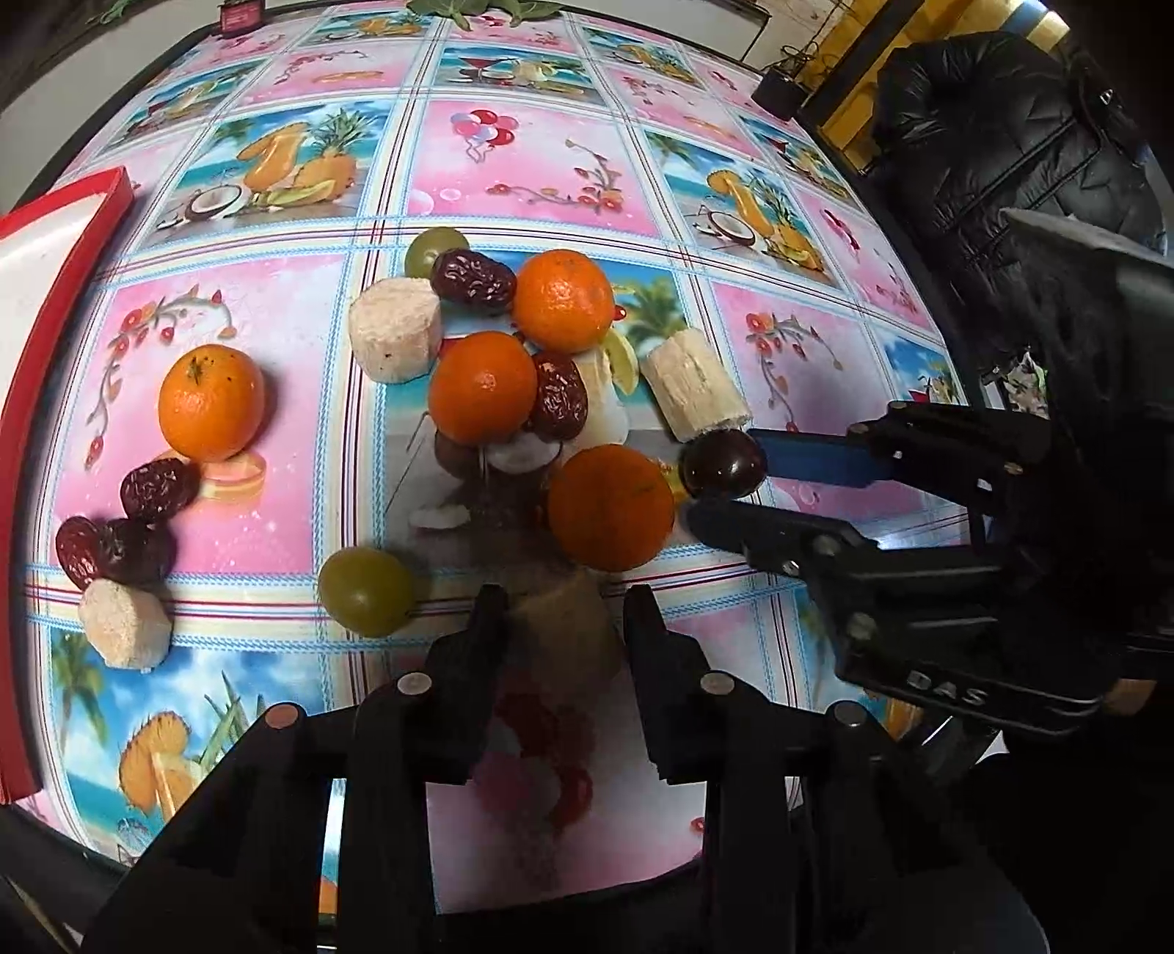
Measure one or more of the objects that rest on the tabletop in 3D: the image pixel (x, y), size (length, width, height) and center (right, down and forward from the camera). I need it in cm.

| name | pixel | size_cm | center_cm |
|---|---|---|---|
| dried red date | [467, 277] | [2.6, 1.5, 3.2] | [-3.8, -5.8, 13.8] |

